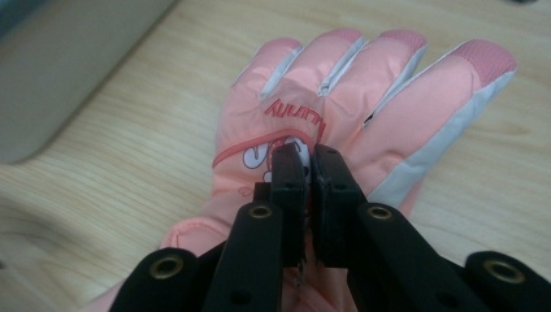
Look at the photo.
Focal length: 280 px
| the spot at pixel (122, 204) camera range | 191 mm. |
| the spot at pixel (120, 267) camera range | 173 mm. |
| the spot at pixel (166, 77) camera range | 237 mm. |
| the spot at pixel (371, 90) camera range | 140 mm. |
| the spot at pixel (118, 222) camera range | 185 mm. |
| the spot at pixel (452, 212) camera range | 182 mm. |
